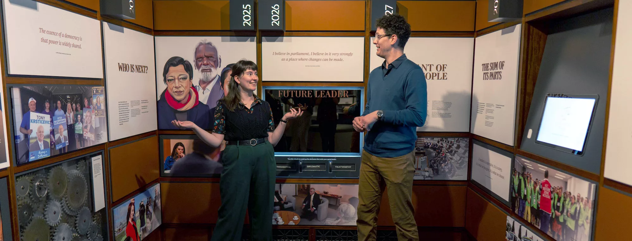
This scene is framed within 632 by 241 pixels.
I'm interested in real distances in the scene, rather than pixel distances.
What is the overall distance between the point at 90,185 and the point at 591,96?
3.42 m

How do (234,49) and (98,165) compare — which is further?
(234,49)

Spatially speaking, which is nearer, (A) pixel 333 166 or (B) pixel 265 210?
(B) pixel 265 210

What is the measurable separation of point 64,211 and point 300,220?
6.55 feet

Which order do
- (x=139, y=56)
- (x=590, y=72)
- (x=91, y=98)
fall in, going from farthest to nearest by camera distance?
(x=139, y=56) > (x=91, y=98) > (x=590, y=72)

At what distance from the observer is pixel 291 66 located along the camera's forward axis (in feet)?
10.5

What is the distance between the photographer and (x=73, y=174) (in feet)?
7.34

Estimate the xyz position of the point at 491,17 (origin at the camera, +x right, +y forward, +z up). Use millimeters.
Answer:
(1397, 2559, 820)

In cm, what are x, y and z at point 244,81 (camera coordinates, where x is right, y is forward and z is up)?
(-58, 260, 31)

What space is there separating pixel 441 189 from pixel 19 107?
3.45 m

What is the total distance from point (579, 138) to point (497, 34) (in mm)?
1152

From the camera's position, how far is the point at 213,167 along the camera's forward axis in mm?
3342

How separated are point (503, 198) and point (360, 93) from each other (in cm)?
156

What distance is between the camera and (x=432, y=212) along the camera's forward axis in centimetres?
337

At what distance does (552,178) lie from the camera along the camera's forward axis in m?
2.15

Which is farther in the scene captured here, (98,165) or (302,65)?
(302,65)

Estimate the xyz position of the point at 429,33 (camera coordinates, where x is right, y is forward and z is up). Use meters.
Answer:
(1.11, 3.15, 0.85)

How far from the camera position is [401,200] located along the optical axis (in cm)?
234

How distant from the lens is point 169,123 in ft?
10.9

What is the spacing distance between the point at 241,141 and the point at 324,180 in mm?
1124

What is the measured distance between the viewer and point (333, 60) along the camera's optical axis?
10.5ft

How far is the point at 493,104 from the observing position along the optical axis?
2.79 metres

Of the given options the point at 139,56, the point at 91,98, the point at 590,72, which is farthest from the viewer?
the point at 139,56
